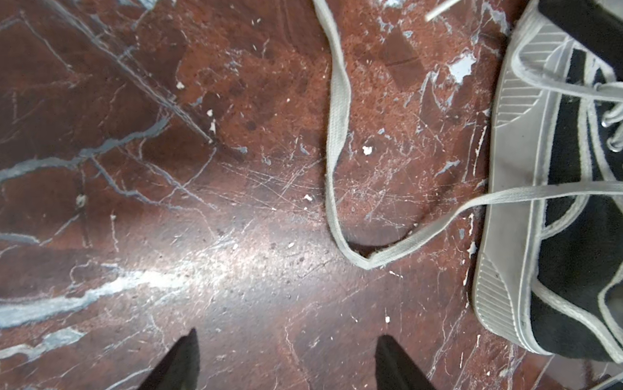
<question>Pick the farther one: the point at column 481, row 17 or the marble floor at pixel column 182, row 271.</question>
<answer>The point at column 481, row 17.</answer>
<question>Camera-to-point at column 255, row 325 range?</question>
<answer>~171 mm.</answer>
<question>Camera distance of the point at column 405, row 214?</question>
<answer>~202 mm.</answer>
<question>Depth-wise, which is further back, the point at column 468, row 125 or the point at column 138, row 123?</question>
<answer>The point at column 468, row 125.</answer>
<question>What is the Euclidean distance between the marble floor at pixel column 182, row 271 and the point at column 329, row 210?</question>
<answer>~79 mm.</answer>
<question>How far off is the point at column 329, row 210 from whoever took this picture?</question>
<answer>~166 mm.</answer>
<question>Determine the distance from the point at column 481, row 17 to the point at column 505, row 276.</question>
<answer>~158 mm.</answer>
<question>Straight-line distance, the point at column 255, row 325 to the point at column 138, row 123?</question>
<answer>~115 mm.</answer>
